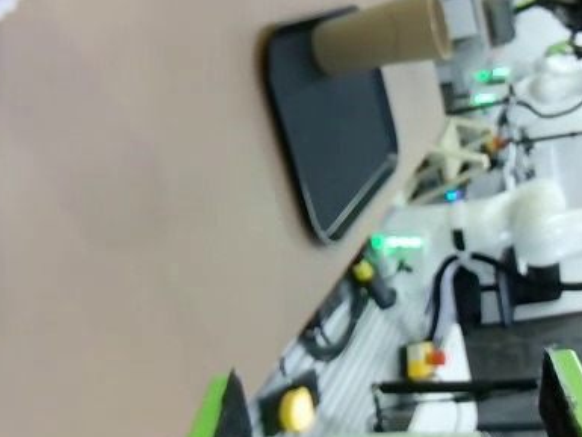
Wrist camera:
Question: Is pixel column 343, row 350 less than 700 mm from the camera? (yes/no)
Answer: No

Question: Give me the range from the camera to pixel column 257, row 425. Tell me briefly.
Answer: About 751 mm from the camera.

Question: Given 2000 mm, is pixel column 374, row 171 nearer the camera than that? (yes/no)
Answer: Yes

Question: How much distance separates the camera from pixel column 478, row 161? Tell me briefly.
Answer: About 2116 mm.

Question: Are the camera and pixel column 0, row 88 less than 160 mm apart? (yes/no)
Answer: No

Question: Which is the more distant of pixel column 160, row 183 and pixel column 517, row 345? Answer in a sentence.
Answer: It would be pixel column 517, row 345.

